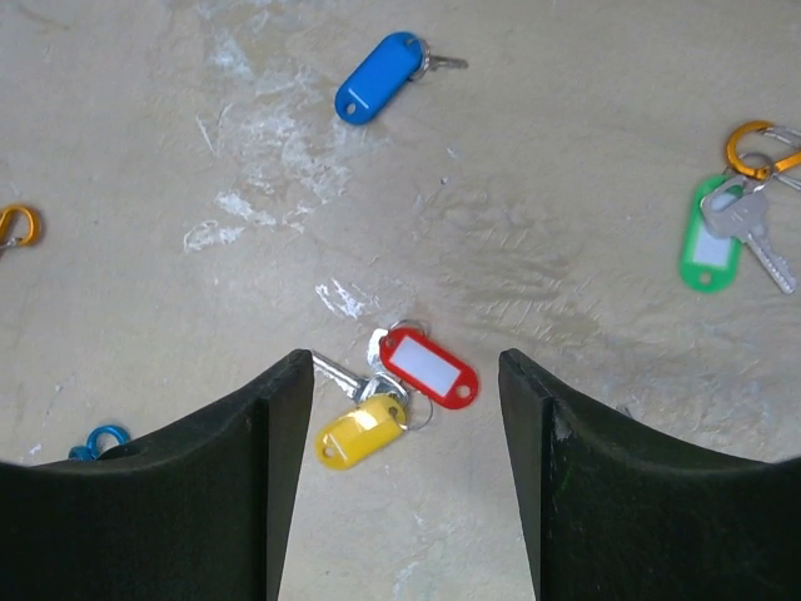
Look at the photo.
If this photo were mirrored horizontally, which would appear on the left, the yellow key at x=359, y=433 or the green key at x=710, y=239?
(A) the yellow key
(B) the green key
(B) the green key
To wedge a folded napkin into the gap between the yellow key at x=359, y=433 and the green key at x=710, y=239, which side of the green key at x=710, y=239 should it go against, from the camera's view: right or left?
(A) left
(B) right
(A) left
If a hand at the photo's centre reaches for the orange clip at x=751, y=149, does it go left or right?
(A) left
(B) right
(B) right
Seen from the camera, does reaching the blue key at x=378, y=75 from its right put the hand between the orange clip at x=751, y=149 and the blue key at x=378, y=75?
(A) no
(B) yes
(B) yes
